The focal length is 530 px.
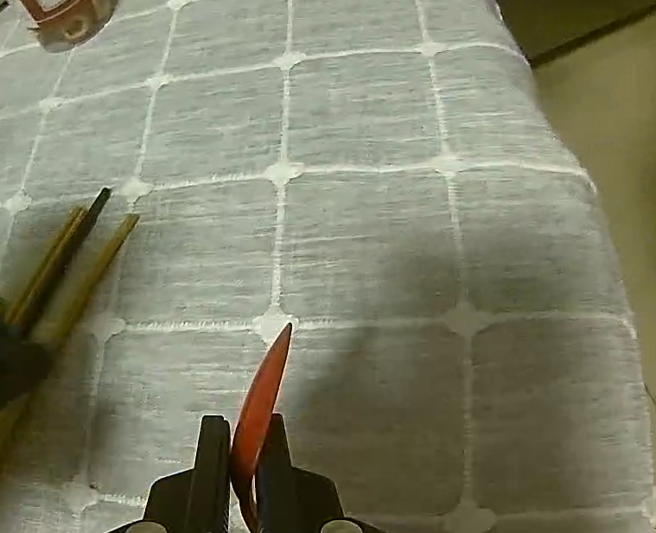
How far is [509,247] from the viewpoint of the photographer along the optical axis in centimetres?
19.7

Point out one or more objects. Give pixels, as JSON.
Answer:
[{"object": "red spoon", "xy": [264, 380]}]

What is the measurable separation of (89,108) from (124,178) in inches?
2.49

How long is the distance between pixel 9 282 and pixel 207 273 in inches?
4.09

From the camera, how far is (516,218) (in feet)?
0.663

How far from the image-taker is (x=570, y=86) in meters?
0.624

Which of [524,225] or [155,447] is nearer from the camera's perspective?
[155,447]

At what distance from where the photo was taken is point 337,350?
0.188 meters

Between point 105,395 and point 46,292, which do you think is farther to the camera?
point 46,292

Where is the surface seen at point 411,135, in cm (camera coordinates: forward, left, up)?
(22.5, -3.7, 5.7)

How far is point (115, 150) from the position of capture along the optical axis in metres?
0.247

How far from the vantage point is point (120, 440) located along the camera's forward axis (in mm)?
182

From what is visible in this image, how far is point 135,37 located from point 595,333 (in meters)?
0.288

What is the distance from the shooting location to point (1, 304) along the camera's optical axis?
21.2 centimetres

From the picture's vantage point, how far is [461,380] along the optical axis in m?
0.177

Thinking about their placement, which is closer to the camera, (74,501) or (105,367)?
(74,501)

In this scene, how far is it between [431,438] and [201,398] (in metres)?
0.083

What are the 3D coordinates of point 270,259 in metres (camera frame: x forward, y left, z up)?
(0.208, 0.023, 0.003)
